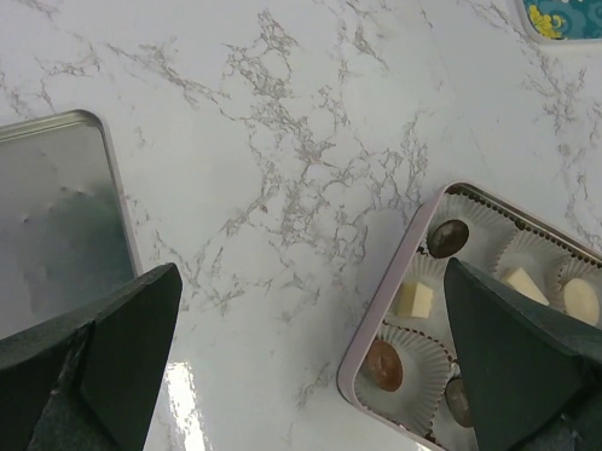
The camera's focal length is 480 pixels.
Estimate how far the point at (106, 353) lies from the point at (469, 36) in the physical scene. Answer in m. 0.455
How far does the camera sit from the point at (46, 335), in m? 0.090
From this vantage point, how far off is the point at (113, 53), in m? 0.411
